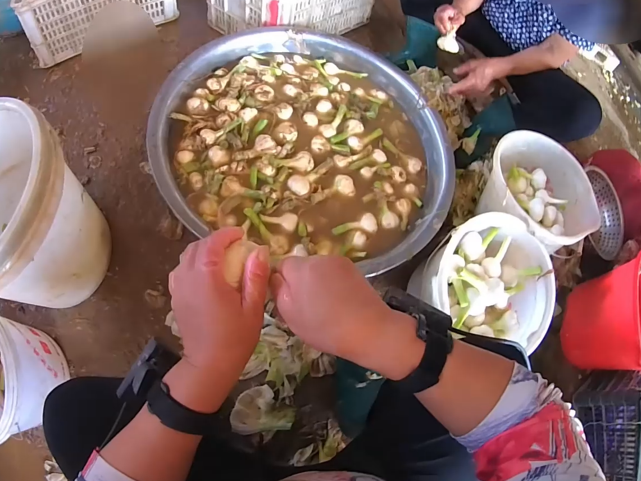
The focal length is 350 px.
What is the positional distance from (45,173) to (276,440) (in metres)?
0.628

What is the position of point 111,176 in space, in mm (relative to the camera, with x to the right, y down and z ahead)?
(-495, -155, 711)

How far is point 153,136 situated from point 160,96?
0.351 feet

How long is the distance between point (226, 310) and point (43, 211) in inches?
12.11

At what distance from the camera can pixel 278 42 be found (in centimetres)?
80.0

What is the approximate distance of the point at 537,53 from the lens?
73.6cm

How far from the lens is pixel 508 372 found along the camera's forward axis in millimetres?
254

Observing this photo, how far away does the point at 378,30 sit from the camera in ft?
3.657

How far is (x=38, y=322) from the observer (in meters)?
0.567

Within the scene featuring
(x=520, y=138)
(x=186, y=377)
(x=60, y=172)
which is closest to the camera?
(x=186, y=377)

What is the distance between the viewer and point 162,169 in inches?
22.84

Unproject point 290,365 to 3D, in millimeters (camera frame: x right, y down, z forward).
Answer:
(-55, 250, 661)

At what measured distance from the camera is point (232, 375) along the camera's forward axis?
253mm

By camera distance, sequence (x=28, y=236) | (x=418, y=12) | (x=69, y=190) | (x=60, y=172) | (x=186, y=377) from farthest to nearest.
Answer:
(x=418, y=12), (x=69, y=190), (x=60, y=172), (x=28, y=236), (x=186, y=377)

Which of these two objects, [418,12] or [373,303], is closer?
[373,303]

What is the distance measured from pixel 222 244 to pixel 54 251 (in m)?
0.336

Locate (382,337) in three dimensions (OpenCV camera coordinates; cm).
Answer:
(4.8, 7.2, 24.9)

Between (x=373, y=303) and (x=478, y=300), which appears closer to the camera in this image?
(x=373, y=303)

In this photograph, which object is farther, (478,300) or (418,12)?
(418,12)

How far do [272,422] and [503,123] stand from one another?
96.4cm

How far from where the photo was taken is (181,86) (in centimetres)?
68.0

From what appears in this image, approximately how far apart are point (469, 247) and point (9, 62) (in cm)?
159.5

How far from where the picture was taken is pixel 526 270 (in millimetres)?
648
